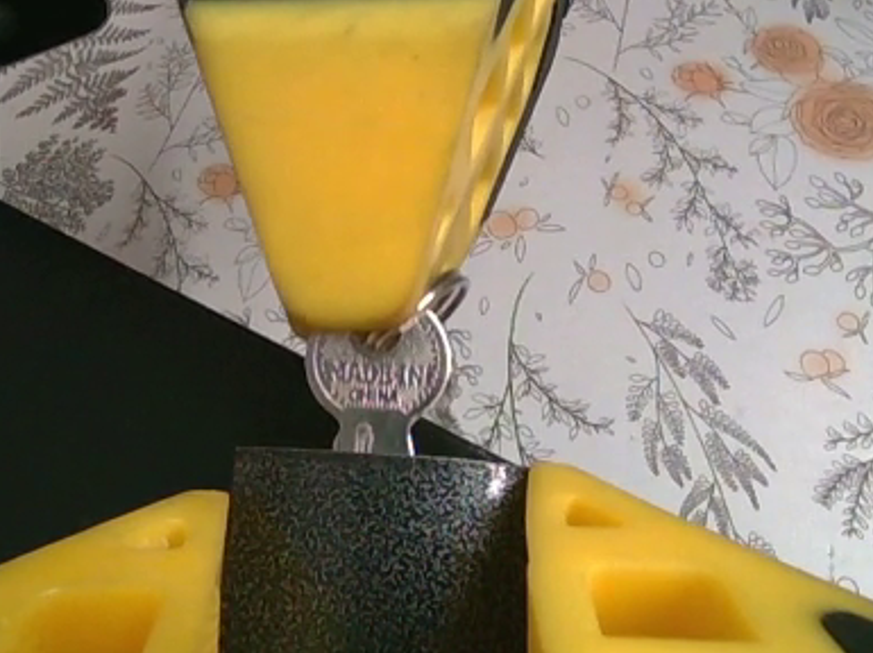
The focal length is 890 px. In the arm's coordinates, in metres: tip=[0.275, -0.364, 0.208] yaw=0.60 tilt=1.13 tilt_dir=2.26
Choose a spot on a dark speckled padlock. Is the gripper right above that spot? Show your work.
Dark speckled padlock: pixel (377, 595)
Spot straight below the gripper: (367, 524)
Error right in the image ≈ 0.002 m
Error up in the image ≈ -0.010 m
Image right, in the arm's axes = (cos(yaw), sin(yaw)) = (cos(0.60), sin(0.60)) = (0.825, 0.565)
Image up, in the arm's axes = (-sin(yaw), cos(yaw)) = (-0.565, 0.825)
Move = error right × image right + error up × image up = 0.002 × (0.825, 0.565) + (-0.010) × (-0.565, 0.825) = (0.007, -0.007) m
Target = tip + move = (0.275, -0.364) + (0.007, -0.007) = (0.282, -0.371) m
Length of the move = √(0.007² + (-0.007)²) = 0.010 m
Lined up (within 0.02 m)? 0.010 < 0.02, so yes
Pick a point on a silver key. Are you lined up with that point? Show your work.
Silver key: pixel (377, 386)
Spot straight below the gripper: (367, 524)
Error right in the image ≈ 0.002 m
Error up in the image ≈ 0.014 m
Image right, in the arm's axes = (cos(yaw), sin(yaw)) = (cos(0.60), sin(0.60)) = (0.825, 0.565)
Image up, in the arm's axes = (-sin(yaw), cos(yaw)) = (-0.565, 0.825)
Move = error right × image right + error up × image up = 0.002 × (0.825, 0.565) + 0.014 × (-0.565, 0.825) = (-0.006, 0.013) m
Target = tip + move = (0.275, -0.364) + (-0.006, 0.013) = (0.269, -0.351) m
Length of the move = √((-0.006)² + 0.013²) = 0.014 m
Lined up (within 0.02 m)? 0.014 < 0.02, so yes
